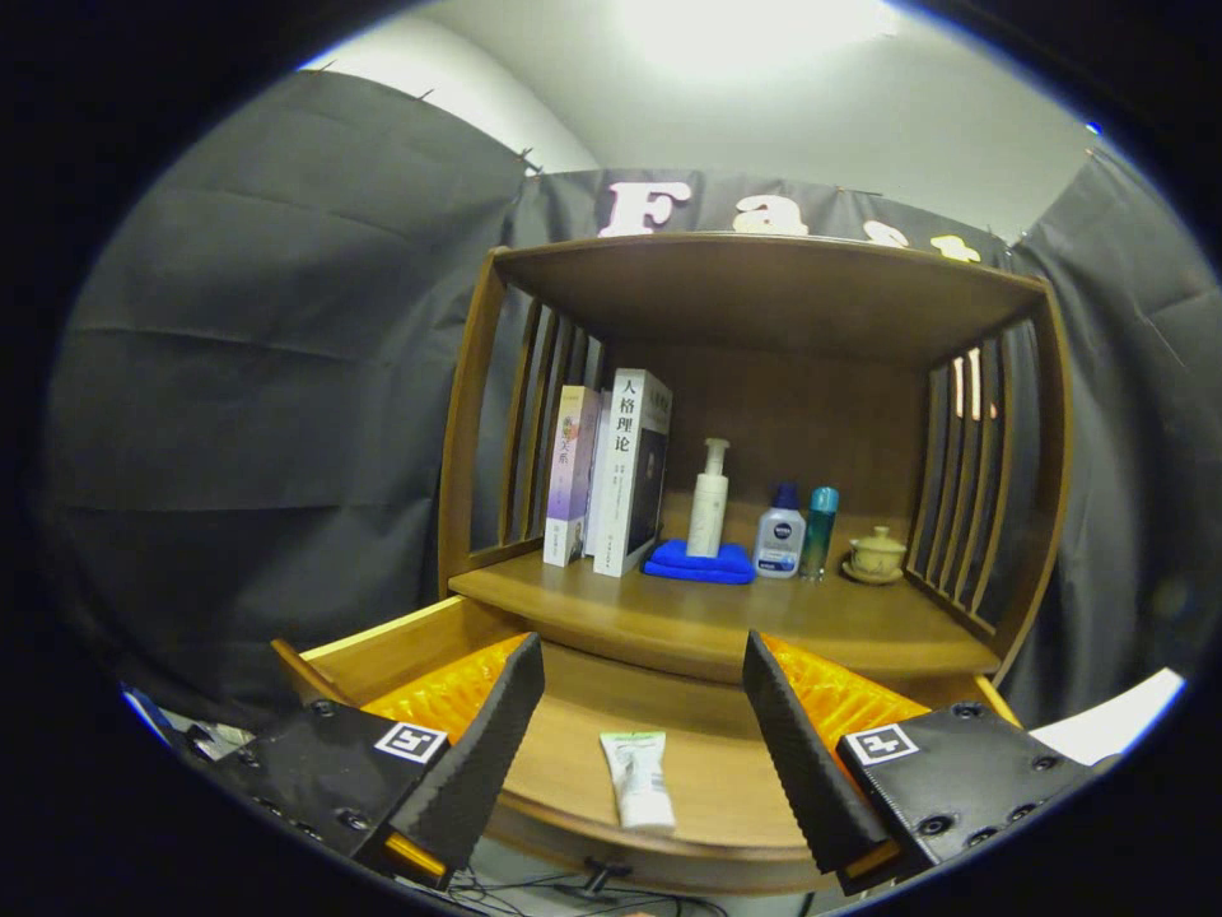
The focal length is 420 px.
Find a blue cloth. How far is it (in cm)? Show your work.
Position in the image: (727, 568)
Edges: (650, 557), (752, 565)
Size in pixels = sqrt((752 - 650)^2 + (565 - 557)^2) = 102 px
Physical size: about 12.2 cm
Depth = focal length * physical size / size in pixels = 420 * 12.2 / 102 = 50.2 cm
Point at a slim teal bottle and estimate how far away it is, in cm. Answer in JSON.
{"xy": [824, 501], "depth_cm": 50.3}
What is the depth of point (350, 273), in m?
0.64
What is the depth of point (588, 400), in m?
0.48
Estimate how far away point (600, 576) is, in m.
0.46
